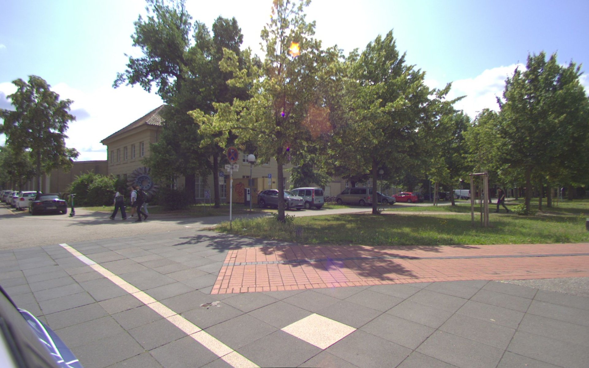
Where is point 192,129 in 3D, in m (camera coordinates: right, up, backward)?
(-6.40, 3.43, -20.16)

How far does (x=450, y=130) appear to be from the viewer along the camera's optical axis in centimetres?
1572

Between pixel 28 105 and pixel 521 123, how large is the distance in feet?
100

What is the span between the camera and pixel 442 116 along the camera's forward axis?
1525 cm

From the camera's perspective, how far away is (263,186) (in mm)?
29712

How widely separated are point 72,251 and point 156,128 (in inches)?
1000

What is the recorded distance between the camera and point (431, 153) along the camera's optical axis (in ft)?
47.3

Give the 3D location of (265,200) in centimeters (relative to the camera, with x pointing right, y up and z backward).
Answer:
(-203, -140, -2582)

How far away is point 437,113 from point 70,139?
84.1ft

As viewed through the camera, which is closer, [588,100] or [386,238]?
[386,238]

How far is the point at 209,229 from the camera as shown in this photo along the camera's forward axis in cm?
1134

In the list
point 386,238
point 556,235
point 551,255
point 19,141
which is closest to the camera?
point 551,255

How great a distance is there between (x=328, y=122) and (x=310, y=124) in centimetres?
126

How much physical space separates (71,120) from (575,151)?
32246mm

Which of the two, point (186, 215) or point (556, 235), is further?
point (186, 215)

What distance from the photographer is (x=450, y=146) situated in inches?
974

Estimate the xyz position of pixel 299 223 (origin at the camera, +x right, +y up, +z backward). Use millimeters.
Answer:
(404, -1699, -13149)

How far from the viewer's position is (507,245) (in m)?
8.13

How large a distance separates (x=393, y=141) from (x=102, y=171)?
39332mm

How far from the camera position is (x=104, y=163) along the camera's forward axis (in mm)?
40409

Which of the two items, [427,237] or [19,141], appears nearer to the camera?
[427,237]

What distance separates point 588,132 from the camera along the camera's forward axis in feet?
48.7

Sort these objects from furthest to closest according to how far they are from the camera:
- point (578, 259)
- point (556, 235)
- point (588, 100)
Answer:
point (588, 100), point (556, 235), point (578, 259)
